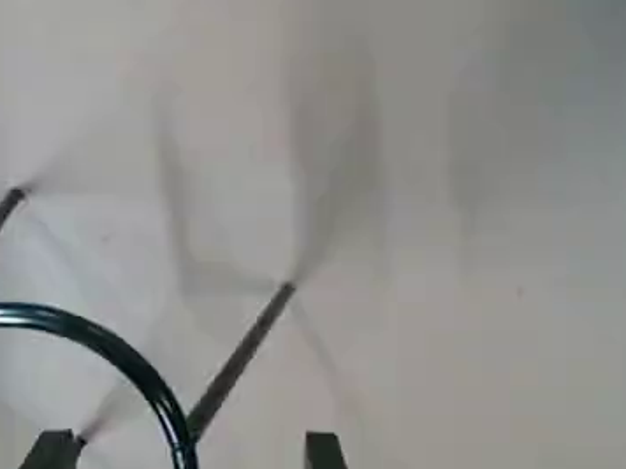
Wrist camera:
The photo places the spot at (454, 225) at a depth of 26.9 centimeters.
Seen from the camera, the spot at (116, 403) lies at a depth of 27.7 centimeters.
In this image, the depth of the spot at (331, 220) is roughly 26.6 centimeters.
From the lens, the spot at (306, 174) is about 26.2 centimeters away.
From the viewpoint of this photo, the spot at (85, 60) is 24.7 centimeters away.
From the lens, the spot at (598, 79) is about 26.1 centimeters away.
